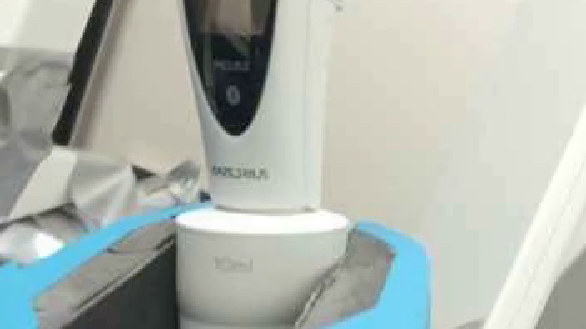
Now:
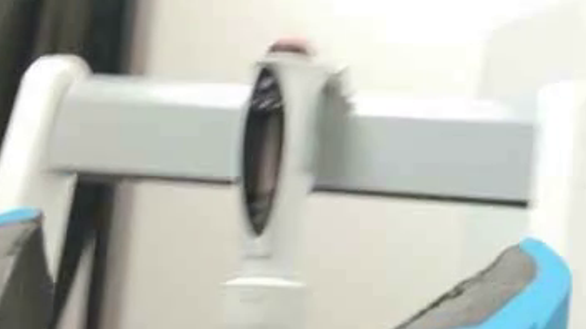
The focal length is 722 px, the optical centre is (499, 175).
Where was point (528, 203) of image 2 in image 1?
out of view
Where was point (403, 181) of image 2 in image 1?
out of view
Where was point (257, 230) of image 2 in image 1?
moved
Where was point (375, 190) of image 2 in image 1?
out of view
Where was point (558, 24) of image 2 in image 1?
out of view
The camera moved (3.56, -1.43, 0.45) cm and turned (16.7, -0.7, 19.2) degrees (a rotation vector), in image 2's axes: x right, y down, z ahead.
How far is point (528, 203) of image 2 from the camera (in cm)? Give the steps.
Match in image 1: out of view, so can't triangulate
Depth ≈ 34.0 cm
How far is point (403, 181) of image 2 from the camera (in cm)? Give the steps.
Match in image 1: out of view, so can't triangulate
Depth ≈ 34.8 cm
